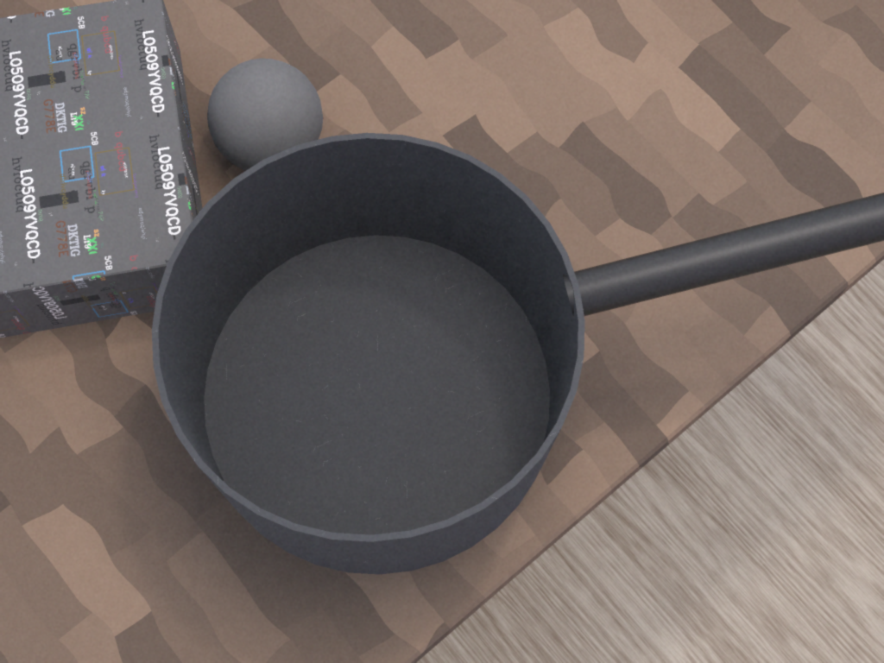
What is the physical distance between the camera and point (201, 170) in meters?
0.74

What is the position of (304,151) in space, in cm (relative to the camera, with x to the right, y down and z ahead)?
(-6.7, -8.8, 62.2)

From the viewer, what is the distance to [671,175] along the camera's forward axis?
2.446 ft

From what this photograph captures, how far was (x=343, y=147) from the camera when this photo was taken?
2.060 ft

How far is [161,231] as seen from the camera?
664mm

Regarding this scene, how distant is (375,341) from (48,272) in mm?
176

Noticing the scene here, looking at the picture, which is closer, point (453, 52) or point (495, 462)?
point (495, 462)

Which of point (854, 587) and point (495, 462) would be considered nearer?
point (495, 462)

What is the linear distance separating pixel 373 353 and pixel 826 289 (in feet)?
0.85

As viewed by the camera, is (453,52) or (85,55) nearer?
(85,55)

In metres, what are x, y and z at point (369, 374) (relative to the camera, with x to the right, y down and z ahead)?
(-0.039, 0.023, 0.699)

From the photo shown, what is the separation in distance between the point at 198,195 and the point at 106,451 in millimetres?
151

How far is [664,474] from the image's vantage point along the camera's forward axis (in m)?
1.47

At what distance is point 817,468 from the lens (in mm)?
1475

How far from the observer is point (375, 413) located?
691mm

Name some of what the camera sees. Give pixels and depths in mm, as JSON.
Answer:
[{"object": "pot", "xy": [402, 340], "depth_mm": 705}]

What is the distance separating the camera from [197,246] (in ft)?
2.03

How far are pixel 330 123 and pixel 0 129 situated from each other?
18.5cm
